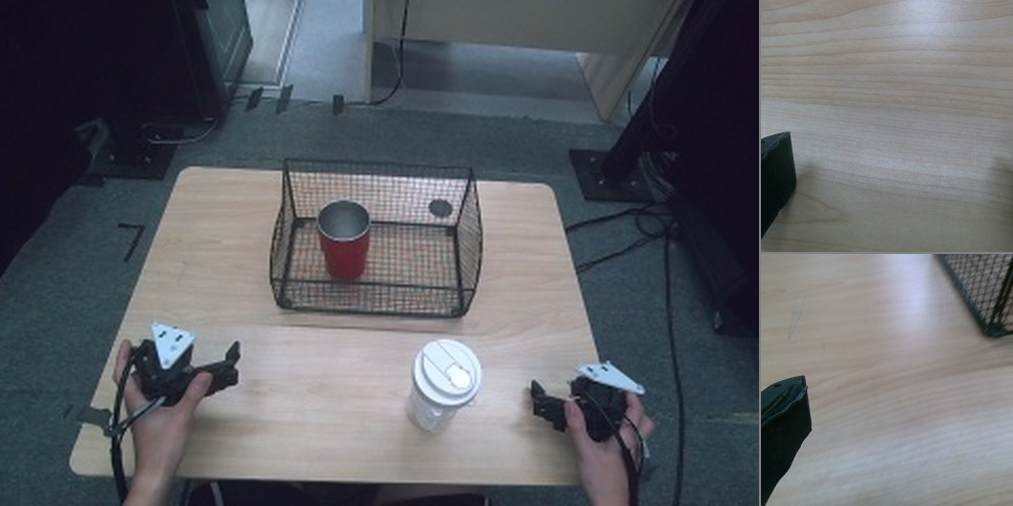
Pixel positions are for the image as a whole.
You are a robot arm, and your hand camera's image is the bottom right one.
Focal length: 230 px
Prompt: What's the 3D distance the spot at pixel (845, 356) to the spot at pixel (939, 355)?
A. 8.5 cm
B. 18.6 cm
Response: A.

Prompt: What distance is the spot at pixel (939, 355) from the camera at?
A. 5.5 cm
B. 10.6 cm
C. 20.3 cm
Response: C.

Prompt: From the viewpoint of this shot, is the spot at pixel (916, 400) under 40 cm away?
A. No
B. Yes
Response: B.

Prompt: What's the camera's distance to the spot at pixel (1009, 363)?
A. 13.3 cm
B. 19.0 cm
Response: B.

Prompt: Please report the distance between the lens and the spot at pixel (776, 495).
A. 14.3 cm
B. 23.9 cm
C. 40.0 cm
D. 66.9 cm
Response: A.

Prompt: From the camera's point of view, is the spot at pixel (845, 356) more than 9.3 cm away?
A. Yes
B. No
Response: A.

